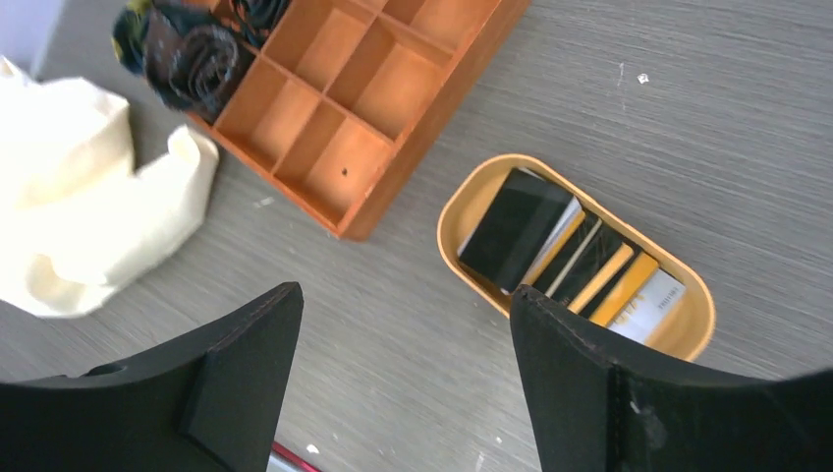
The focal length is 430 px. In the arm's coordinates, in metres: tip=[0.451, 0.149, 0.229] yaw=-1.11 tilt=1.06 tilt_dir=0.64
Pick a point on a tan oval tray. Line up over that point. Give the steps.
Tan oval tray: at (681, 336)
Going straight down, the gripper lands at: (484, 302)
Offset right in the image ~ 0.136 m
Offset up in the image ~ -0.024 m
Image right, in the arm's axes = (cos(yaw), sin(yaw)) = (cos(-1.11), sin(-1.11)) = (0.445, -0.896)
Image up, in the arm's axes = (-sin(yaw), cos(yaw)) = (0.896, 0.445)
Move = offset right * image right + offset up * image up = 0.136 * (0.445, -0.896) + (-0.024) * (0.896, 0.445) = (0.039, -0.133) m
Target = tip + move = (0.451, 0.149) + (0.039, -0.133) = (0.490, 0.016) m
Length of the move = sqrt(0.039**2 + (-0.133)**2) = 0.139 m
Lined up before moving (within 0.02 m)? 0.139 >= 0.02, so no
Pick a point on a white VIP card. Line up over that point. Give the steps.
White VIP card: at (635, 324)
Going straight down, the gripper lands at: (484, 302)
Offset right in the image ~ 0.108 m
Offset up in the image ~ -0.016 m
Image right, in the arm's axes = (cos(yaw), sin(yaw)) = (cos(-1.11), sin(-1.11)) = (0.445, -0.896)
Image up, in the arm's axes = (-sin(yaw), cos(yaw)) = (0.896, 0.445)
Move = offset right * image right + offset up * image up = 0.108 * (0.445, -0.896) + (-0.016) * (0.896, 0.445) = (0.034, -0.104) m
Target = tip + move = (0.451, 0.149) + (0.034, -0.104) = (0.485, 0.045) m
Length of the move = sqrt(0.034**2 + (-0.104)**2) = 0.109 m
Lined up before moving (within 0.02 m)? 0.109 >= 0.02, so no
